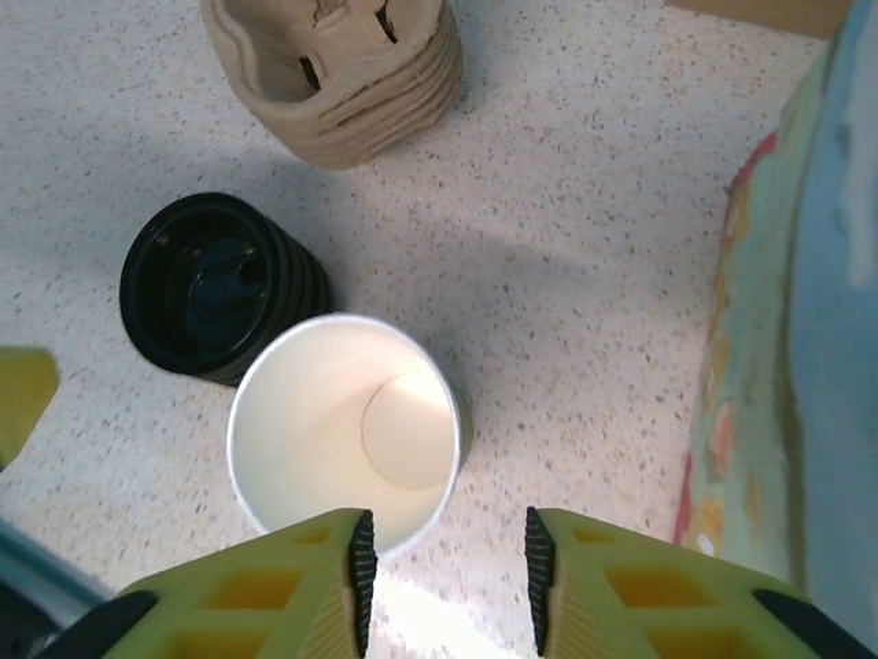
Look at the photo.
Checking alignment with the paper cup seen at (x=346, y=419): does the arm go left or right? left
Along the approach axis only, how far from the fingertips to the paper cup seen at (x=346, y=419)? 16.5 cm
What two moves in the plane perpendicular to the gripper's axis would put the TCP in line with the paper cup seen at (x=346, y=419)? 5.2 cm left, 9.2 cm down
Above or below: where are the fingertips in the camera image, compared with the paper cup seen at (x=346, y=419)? below
